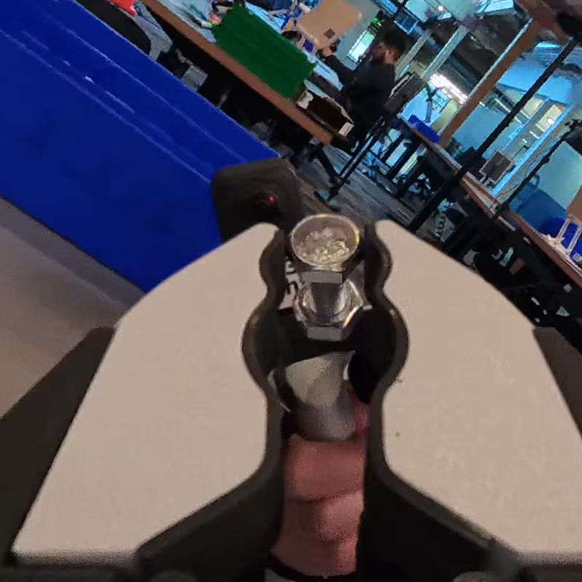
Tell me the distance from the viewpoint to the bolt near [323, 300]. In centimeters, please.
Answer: I'd say 14.2 cm.
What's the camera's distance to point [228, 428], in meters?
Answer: Approximately 0.078 m.
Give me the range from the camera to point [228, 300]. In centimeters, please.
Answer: Estimated at 10.1 cm.
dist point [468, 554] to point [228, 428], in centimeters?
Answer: It's about 3.3 cm.
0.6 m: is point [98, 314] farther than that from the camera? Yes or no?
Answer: No.
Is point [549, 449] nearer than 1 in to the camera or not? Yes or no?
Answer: No.
